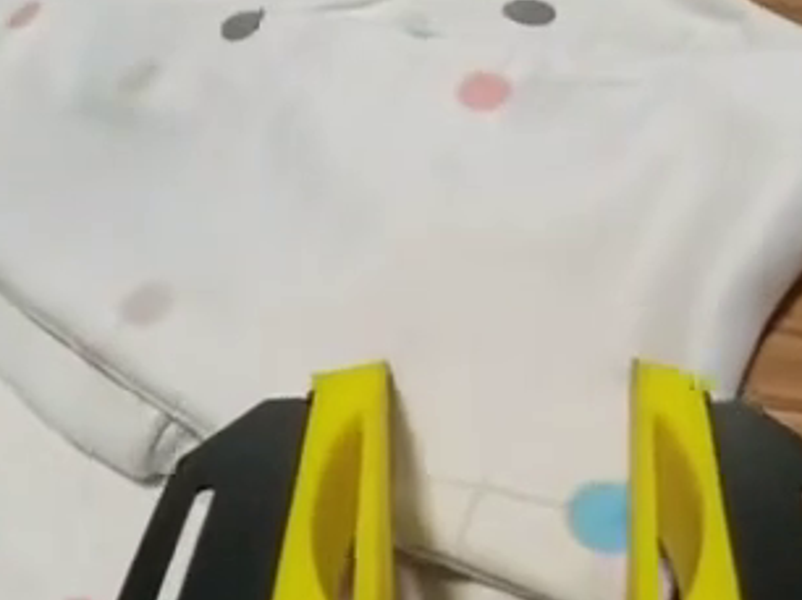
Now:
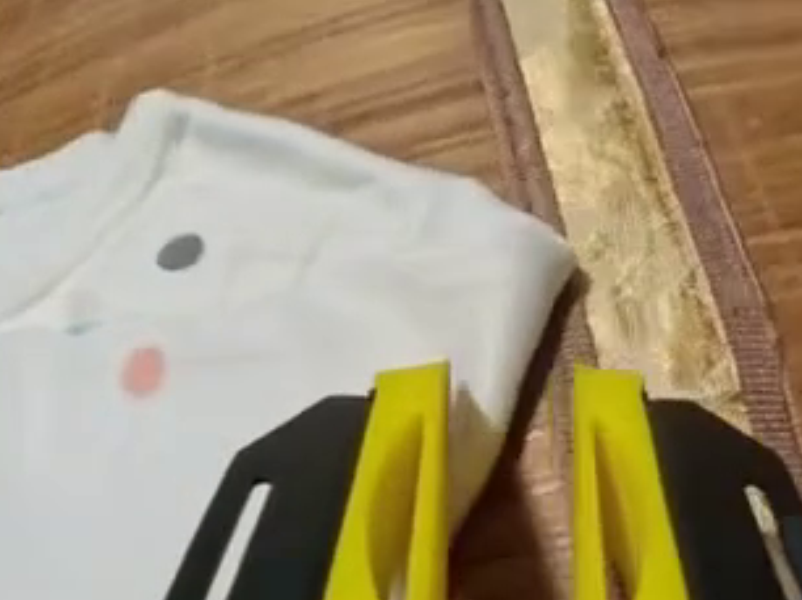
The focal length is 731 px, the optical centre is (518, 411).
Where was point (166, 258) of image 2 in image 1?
[513, 11]
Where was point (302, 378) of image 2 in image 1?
[659, 137]
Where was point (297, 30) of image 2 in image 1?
out of view
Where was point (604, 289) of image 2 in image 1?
out of view
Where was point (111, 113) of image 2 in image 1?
out of view
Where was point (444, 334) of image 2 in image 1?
out of view
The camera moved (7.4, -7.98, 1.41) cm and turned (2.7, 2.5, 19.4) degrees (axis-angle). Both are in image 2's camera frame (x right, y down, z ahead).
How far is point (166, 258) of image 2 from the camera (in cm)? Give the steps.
Same point in image 1: (513, 11)
Lens distortion: too large to triangulate
Depth ~ 27.1 cm
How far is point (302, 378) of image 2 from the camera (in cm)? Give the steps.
Same point in image 1: (659, 137)
Lens distortion: too large to triangulate
Depth ~ 22.6 cm
